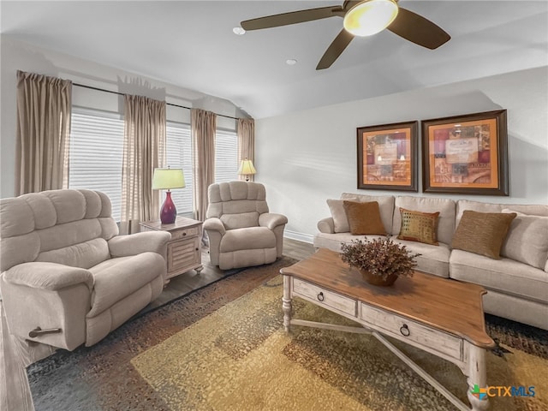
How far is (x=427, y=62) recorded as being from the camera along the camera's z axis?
2.95 meters

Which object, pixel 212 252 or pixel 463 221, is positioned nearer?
pixel 463 221

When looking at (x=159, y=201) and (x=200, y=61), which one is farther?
(x=159, y=201)

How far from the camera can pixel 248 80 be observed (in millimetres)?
3727

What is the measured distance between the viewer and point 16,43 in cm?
255

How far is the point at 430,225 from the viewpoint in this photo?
279cm

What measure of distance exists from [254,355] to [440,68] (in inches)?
146

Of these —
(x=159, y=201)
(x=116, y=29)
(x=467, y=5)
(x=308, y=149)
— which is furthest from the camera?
(x=308, y=149)

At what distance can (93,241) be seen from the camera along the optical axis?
239 centimetres

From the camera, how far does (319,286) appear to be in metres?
1.74

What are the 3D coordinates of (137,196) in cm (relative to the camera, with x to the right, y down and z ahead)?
(-193, -13, 345)

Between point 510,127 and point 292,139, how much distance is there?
9.94 ft

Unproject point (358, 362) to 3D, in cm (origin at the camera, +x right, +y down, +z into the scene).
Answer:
(57, 106, 164)

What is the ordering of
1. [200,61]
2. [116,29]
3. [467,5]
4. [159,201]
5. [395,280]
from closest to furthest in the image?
[395,280]
[467,5]
[116,29]
[200,61]
[159,201]

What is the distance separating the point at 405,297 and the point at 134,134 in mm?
3655

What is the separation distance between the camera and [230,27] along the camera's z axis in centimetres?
236

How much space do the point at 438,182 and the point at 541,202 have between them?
3.19ft

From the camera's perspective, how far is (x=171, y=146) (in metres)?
3.93

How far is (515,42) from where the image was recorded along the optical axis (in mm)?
2430

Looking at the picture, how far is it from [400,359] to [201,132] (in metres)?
4.02

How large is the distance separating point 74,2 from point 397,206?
3884 millimetres

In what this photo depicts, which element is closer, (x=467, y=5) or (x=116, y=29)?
(x=467, y=5)

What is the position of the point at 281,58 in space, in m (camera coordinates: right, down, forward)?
(0.09, -1.82, 3.02)
